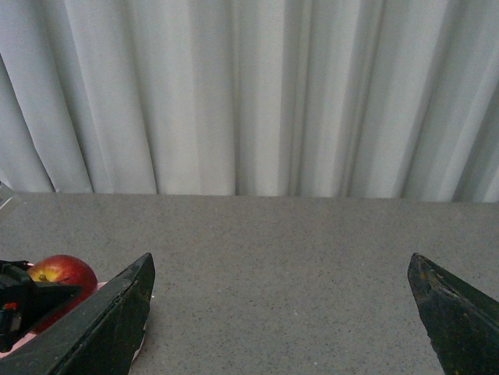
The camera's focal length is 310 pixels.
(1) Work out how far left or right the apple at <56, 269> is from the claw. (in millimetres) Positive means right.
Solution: -203
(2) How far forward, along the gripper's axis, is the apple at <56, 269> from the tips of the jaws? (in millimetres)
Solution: 153
